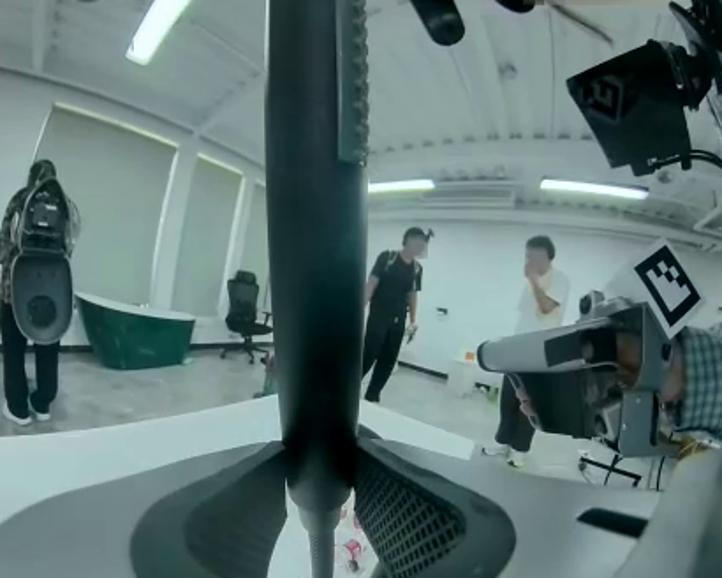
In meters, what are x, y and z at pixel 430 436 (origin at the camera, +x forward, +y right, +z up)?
(0.981, 0.295, -0.580)

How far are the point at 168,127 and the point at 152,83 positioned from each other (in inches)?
24.65

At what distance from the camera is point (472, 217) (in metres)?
3.879

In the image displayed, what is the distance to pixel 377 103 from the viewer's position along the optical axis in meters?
2.462

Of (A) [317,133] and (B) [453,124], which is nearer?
(A) [317,133]

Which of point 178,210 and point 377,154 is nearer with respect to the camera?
point 178,210

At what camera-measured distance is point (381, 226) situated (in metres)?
4.837

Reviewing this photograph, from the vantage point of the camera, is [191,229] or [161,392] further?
[191,229]

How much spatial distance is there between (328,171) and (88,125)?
3640 mm

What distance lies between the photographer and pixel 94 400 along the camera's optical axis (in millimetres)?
1200

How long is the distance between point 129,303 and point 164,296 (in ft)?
1.425

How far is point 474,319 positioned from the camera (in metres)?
4.131

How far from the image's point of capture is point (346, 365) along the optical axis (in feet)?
0.260

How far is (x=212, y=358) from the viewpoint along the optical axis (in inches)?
111.46

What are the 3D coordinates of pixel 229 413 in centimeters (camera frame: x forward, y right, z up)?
(78.4, -44.3, -43.3)

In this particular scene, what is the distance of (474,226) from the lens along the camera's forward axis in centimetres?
418.6

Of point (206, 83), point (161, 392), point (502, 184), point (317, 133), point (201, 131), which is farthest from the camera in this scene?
point (502, 184)

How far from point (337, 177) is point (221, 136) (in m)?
3.746

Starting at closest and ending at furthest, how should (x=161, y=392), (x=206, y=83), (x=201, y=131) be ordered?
(x=161, y=392) → (x=206, y=83) → (x=201, y=131)

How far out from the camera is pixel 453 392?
11.749 ft

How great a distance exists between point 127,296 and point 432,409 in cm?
377.1

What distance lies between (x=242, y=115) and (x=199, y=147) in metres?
0.750

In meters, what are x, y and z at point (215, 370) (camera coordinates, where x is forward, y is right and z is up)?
(2.500, -1.551, -0.888)
